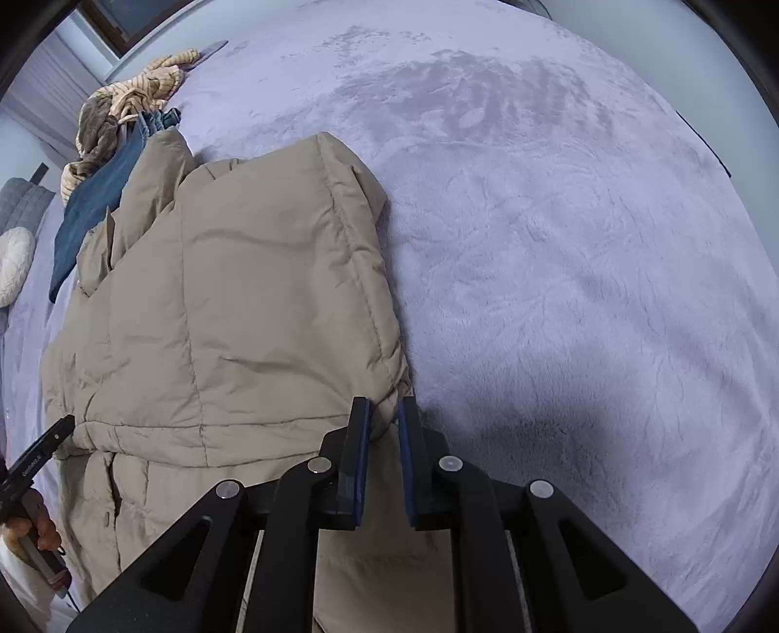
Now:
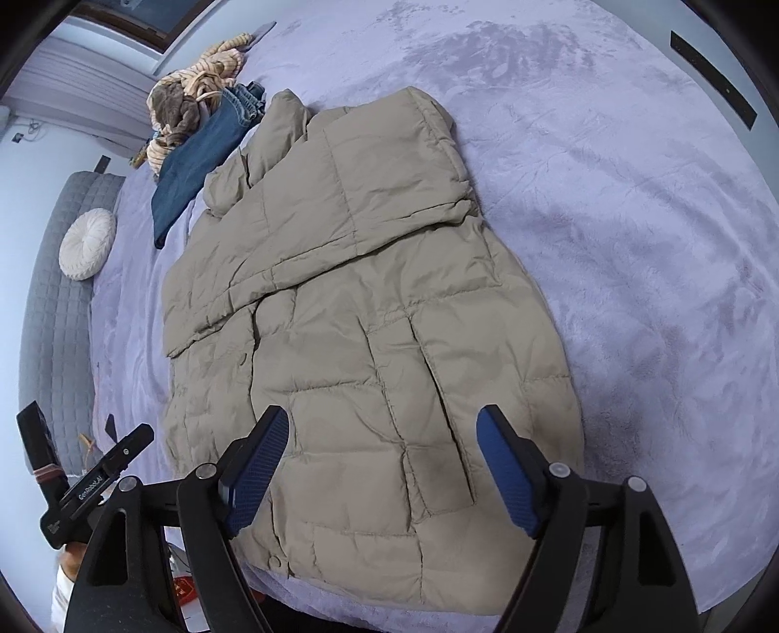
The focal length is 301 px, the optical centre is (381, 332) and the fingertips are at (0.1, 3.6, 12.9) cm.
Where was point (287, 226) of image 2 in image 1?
[126, 372]
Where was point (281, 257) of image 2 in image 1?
[121, 420]
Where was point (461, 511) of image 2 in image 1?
out of view
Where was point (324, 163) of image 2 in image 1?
[170, 275]
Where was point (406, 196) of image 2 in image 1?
[282, 385]
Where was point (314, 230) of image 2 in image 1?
[152, 397]
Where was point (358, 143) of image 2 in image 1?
[218, 247]
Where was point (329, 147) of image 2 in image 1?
[181, 242]
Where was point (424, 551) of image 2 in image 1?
out of view
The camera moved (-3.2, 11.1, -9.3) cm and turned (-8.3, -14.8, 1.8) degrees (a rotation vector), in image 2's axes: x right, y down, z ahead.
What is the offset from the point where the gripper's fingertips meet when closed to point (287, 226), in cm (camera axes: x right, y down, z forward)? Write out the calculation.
In image 1: (126, 372)
Lens distortion: too large to triangulate
Depth by eye ≈ 27.6 cm
Right of the camera ≈ -9.3 cm
Down from the camera ≈ -10.6 cm
From the fingertips = (right, down, depth) - fingertips = (-9.3, -10.6, 27.6) - (0.1, 3.6, 12.9) = (-9.4, -14.2, 14.7) cm
Between the fingers? no
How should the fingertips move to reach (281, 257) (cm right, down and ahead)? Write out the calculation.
In image 1: (121, 420)
Lens distortion: too large to triangulate
Depth by eye ≈ 27.6 cm
Right of the camera ≈ -9.7 cm
Down from the camera ≈ -7.3 cm
From the fingertips = (right, down, depth) - fingertips = (-9.7, -7.3, 27.6) - (0.1, 3.6, 12.9) = (-9.8, -10.9, 14.7) cm
Between the fingers? no
